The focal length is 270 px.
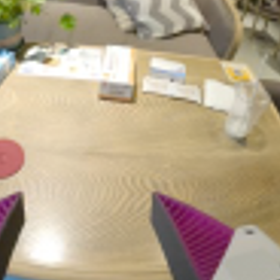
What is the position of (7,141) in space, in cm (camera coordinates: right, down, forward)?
(-24.5, 0.9, 45.5)

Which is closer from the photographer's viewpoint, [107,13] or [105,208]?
[105,208]

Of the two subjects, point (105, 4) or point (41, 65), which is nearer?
point (41, 65)

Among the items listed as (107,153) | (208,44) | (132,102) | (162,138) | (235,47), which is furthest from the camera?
(208,44)

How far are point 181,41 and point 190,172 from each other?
3.167 ft

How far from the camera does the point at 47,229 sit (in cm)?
36.7

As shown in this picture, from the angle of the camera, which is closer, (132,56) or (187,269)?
(187,269)

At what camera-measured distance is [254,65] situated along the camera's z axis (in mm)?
2430

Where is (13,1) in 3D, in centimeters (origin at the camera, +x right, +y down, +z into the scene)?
(-30.1, -33.4, 53.1)

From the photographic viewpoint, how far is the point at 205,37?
1.35 metres

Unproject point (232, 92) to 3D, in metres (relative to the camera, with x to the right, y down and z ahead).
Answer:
(0.255, -0.117, 0.684)

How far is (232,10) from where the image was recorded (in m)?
1.17

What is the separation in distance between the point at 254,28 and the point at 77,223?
3.41 metres

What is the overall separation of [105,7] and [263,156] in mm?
1302

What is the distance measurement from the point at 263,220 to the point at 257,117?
213 mm

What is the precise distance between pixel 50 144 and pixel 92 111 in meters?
0.13

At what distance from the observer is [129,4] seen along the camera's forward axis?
1.25 meters

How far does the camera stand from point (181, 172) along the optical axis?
487 millimetres

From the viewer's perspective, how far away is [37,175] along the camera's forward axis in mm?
426

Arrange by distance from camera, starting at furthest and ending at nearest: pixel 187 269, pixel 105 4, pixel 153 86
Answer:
1. pixel 105 4
2. pixel 153 86
3. pixel 187 269

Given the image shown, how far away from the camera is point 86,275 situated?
33.4cm

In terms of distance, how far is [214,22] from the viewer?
129.2cm

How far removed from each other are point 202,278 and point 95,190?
361 millimetres
